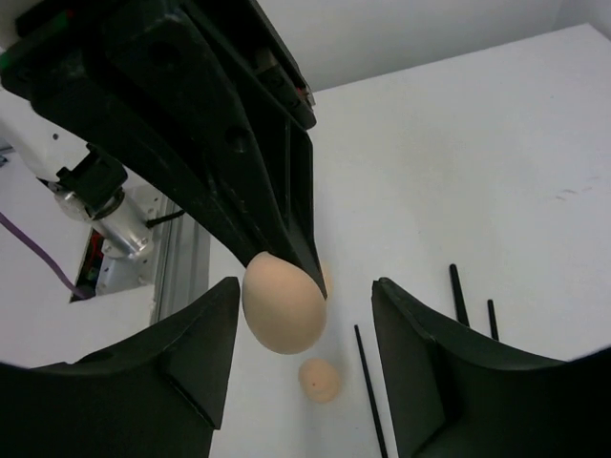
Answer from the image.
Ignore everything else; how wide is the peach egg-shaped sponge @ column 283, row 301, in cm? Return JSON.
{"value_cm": 3.4}
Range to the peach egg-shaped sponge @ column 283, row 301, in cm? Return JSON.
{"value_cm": 13.5}
